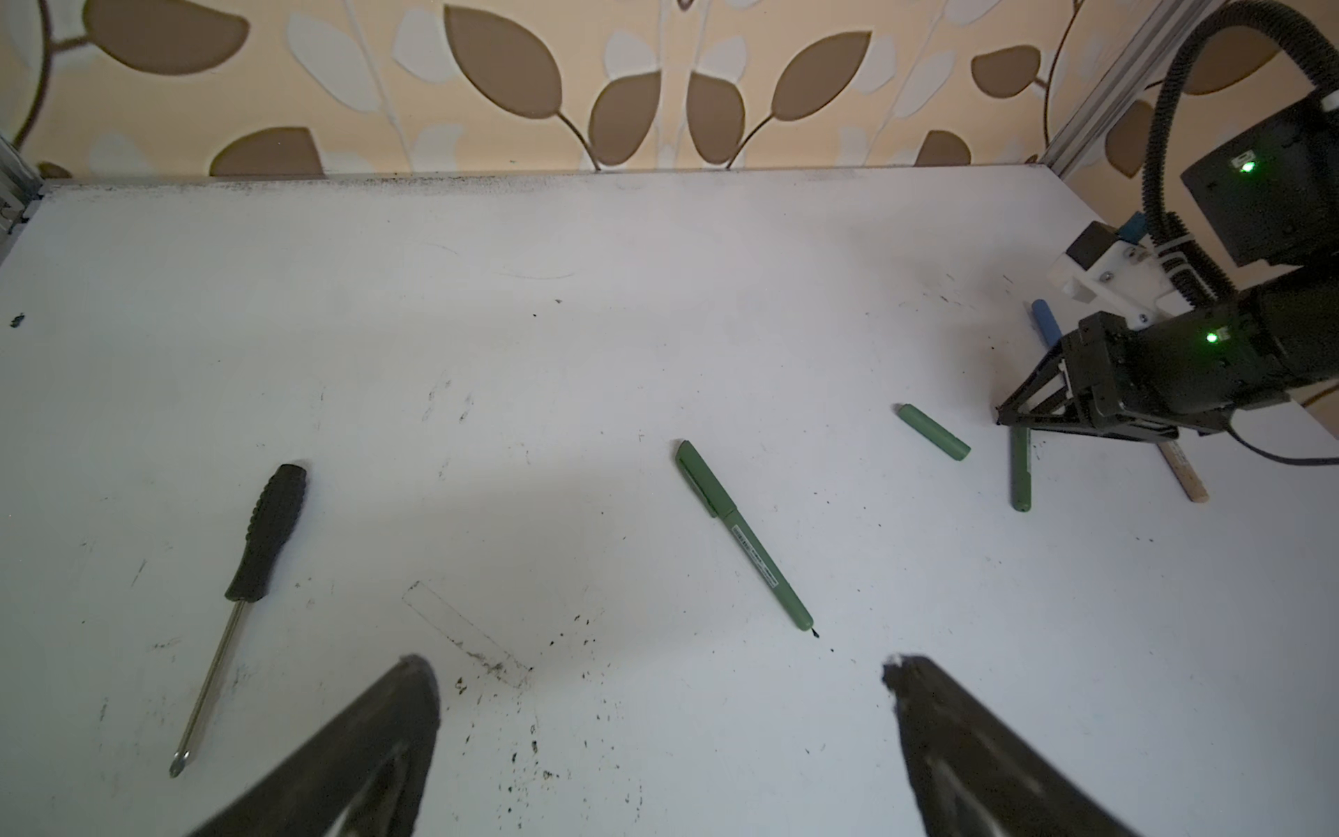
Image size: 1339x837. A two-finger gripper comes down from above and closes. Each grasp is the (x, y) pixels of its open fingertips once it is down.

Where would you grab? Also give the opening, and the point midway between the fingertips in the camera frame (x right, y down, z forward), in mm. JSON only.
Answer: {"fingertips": [[707, 551], [760, 502]], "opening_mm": 53, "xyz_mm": [45, 68, 316]}

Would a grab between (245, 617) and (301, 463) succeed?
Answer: Yes

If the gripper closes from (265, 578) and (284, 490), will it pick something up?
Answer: No

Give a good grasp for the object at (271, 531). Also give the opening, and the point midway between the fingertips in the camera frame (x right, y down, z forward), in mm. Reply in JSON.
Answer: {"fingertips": [[238, 533], [311, 534]], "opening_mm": 39, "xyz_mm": [-231, 64, 273]}

